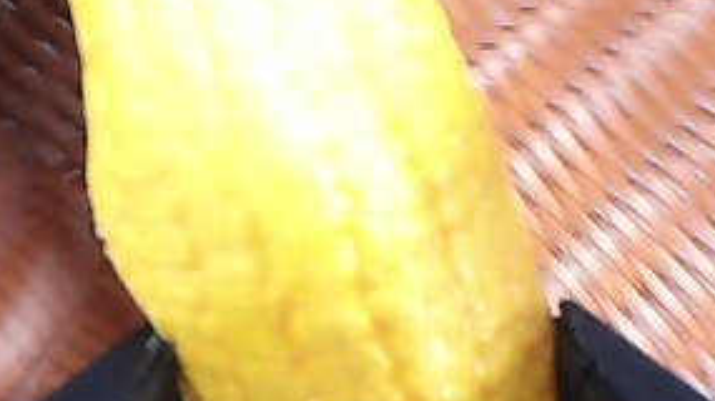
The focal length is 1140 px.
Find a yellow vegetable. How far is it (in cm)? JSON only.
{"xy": [307, 209], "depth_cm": 13.3}
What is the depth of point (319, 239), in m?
0.134
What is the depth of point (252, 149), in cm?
13.3
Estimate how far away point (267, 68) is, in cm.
13.3
